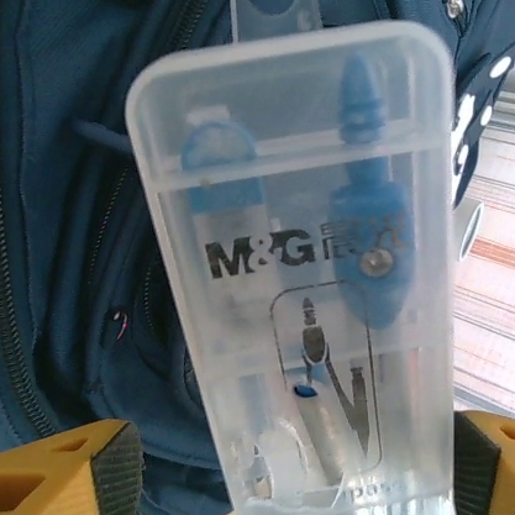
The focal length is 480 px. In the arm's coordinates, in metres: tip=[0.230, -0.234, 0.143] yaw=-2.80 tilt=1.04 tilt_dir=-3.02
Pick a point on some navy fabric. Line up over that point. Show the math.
Navy fabric: at (64, 332)
Spot straight below the gripper: (288, 436)
Error right in the picture ≈ 0.007 m, after correcting for the viewing angle (in raw pixels, the point is left of the landing spot)
Error up in the picture ≈ -0.024 m, after correcting for the viewing angle (in raw pixels, the point is above the landing spot)
Picture right, in the arm's axes = (cos(yaw), sin(yaw)) = (cos(-2.80), sin(-2.80)) = (-0.942, -0.335)
Picture up, in the arm's axes = (-sin(yaw), cos(yaw)) = (0.335, -0.942)
Move = error right × picture right + error up × picture up = 0.007 × (-0.942, -0.335) + (-0.024) × (0.335, -0.942) = (-0.015, 0.020) m
Goal = tip + move = (0.230, -0.234) + (-0.015, 0.020) = (0.215, -0.214) m
Distance to move = √((-0.015)² + 0.020²) = 0.025 m
Already lined up (within 0.02 m)? 0.025 ≥ 0.02, so no
